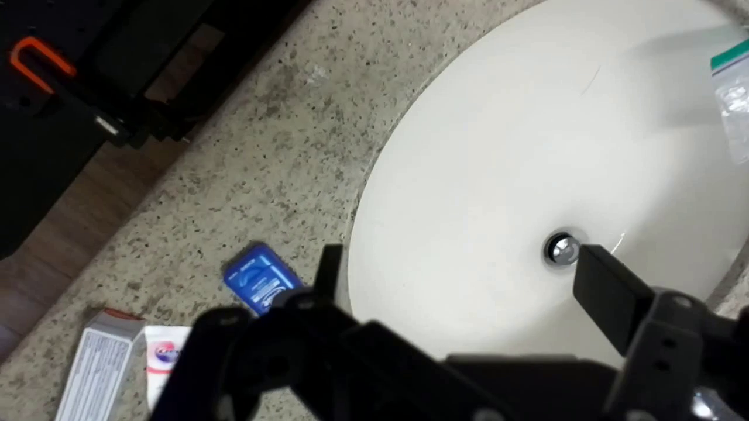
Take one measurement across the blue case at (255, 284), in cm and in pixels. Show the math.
Real span ~ 4.2 cm
Edges: (241, 298), (281, 261)
Span in pixels = sqrt((281 - 241)**2 + (298 - 261)**2) = 54 px
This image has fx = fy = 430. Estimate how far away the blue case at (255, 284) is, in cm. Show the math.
Depth = focal length * real span / span in pixels = 430 * 4.2 / 54 = 33.4 cm
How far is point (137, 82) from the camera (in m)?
0.371
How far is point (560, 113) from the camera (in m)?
0.379
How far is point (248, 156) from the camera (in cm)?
31.8
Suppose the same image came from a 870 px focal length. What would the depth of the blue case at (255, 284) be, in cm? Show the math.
Depth = focal length * real span / span in pixels = 870 * 4.2 / 54 = 67.7 cm
